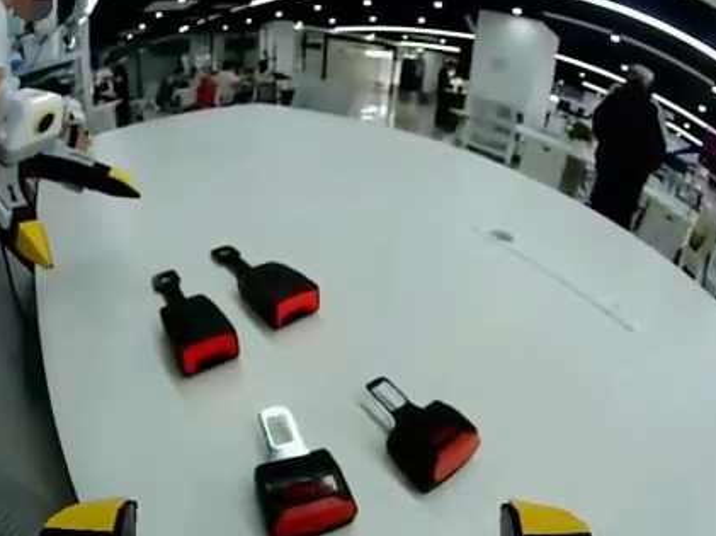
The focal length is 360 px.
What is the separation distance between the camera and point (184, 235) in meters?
0.439

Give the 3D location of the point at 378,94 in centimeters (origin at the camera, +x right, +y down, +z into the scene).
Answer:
(40.7, -281.6, 537.8)

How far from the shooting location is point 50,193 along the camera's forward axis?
0.602m

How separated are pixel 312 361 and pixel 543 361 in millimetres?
229

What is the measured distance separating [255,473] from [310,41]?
6352 mm

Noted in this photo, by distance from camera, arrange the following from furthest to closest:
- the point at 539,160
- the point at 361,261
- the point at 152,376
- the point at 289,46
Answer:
the point at 289,46, the point at 539,160, the point at 361,261, the point at 152,376

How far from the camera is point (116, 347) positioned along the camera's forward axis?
25.9cm

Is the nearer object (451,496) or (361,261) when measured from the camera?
(451,496)

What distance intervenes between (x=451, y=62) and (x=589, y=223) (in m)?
5.571

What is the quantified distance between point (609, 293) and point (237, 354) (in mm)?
548

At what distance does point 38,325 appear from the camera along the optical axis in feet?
0.890

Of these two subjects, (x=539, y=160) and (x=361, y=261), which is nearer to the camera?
(x=361, y=261)

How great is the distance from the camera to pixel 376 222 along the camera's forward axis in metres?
0.528

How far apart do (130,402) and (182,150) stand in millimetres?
815

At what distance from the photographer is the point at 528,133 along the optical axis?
2701 millimetres

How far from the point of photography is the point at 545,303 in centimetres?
41.3

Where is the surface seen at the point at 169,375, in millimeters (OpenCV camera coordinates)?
(-147, 81, 246)

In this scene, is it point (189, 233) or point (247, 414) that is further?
point (189, 233)

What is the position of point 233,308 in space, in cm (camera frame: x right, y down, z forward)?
(-11.7, 3.7, 32.5)

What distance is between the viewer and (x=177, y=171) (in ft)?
2.274

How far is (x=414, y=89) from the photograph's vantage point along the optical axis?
18.104ft

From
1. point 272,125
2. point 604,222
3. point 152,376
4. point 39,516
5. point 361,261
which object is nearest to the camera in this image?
point 39,516

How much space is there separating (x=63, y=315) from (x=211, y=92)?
527.8 centimetres
